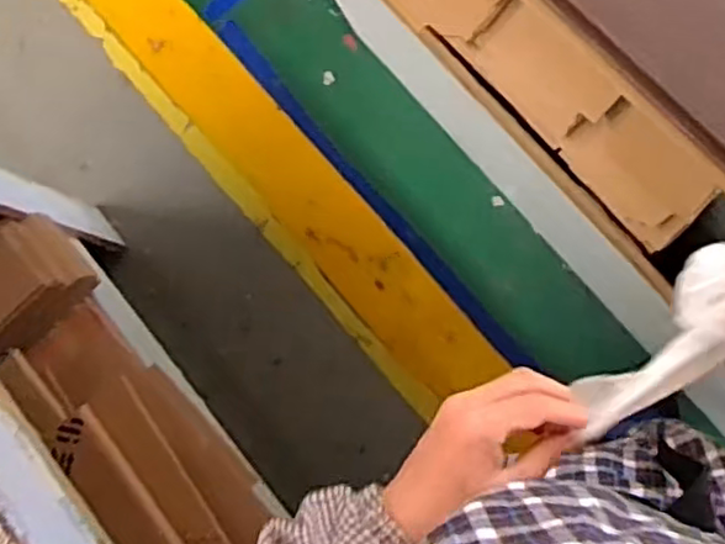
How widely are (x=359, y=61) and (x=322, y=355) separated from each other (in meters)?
0.588

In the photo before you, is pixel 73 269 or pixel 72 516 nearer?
pixel 72 516

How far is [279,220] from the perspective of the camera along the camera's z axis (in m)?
1.500

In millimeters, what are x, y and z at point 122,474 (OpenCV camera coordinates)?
(-307, 261, 1081)

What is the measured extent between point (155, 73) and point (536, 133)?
98.0 cm

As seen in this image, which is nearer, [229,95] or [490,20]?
[490,20]

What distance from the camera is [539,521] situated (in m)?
0.368

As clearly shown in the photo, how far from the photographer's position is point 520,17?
2.969 feet

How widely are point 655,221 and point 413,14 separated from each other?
40.2 cm

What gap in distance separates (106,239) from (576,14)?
105.1cm

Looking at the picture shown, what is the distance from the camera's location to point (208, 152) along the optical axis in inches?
62.65

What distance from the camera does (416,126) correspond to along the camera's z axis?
4.988 feet

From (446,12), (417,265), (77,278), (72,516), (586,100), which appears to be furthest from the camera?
(417,265)

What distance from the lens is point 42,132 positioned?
5.380 ft

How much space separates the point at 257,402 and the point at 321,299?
8.62 inches

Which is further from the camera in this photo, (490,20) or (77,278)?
(77,278)

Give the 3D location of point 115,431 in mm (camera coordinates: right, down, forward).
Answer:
(-326, 210, 1110)

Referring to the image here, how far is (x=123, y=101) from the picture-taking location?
5.489 ft

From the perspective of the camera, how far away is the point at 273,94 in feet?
5.238

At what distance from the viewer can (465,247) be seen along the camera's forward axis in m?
1.478

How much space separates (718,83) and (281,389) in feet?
3.337

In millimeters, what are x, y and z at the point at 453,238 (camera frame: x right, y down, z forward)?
(176, -66, 1490)

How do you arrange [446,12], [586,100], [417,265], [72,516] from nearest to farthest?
1. [72,516]
2. [586,100]
3. [446,12]
4. [417,265]
